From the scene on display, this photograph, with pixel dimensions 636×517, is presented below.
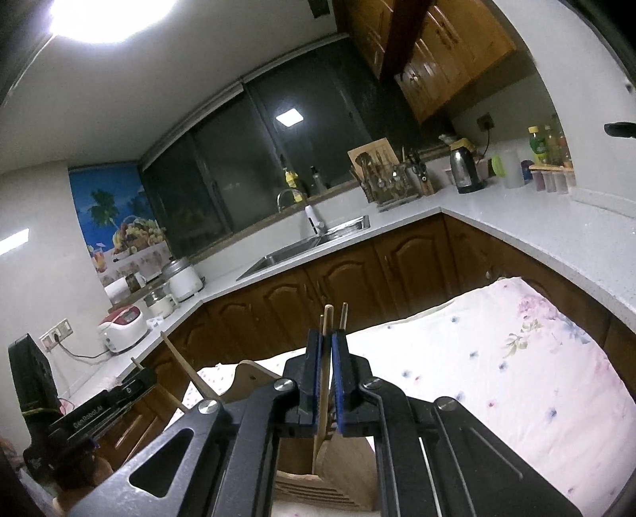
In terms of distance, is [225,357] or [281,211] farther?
[281,211]

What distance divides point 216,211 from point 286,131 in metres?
0.912

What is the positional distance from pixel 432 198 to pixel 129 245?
2.300 meters

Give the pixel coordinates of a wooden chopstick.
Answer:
[327,370]

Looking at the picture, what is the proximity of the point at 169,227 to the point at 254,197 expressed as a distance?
39.72 inches

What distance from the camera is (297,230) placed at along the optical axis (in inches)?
68.63

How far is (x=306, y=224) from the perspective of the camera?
1717 millimetres

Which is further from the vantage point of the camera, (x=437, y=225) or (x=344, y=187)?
(x=344, y=187)

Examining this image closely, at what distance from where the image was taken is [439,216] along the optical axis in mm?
1044

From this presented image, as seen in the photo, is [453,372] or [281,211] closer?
[453,372]

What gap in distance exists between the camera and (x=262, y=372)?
0.630 ft

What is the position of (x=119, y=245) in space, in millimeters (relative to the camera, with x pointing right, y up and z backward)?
(-1681, 225, -1499)

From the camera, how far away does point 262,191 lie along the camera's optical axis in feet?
6.060

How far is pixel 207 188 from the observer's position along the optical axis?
1.902m

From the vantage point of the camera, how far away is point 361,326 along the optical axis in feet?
4.270

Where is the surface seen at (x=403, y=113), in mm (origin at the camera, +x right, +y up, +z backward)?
(597, 1176, -1470)

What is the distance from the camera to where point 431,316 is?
42.0 cm

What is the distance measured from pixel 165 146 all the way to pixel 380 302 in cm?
231.3
